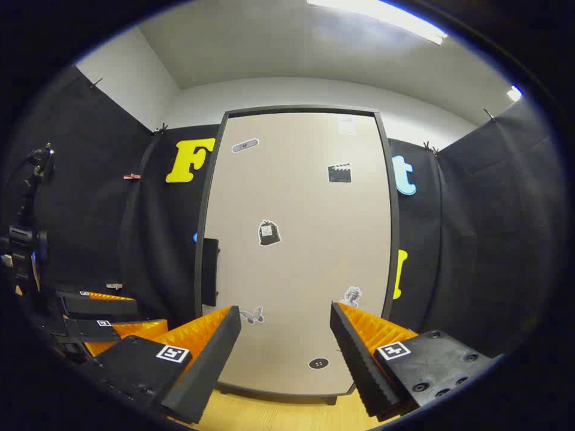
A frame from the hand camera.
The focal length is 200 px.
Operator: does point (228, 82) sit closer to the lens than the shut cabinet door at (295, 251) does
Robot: No
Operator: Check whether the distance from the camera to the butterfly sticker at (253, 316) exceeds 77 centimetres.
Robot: No
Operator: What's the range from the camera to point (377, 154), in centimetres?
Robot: Roughly 35.0 centimetres.
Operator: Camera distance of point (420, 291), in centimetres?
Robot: The depth is 82.7 centimetres.
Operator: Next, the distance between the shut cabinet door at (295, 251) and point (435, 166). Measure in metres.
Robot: It comes to 1.281 metres.
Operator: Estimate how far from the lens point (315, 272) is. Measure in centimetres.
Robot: I'd say 32.4 centimetres.
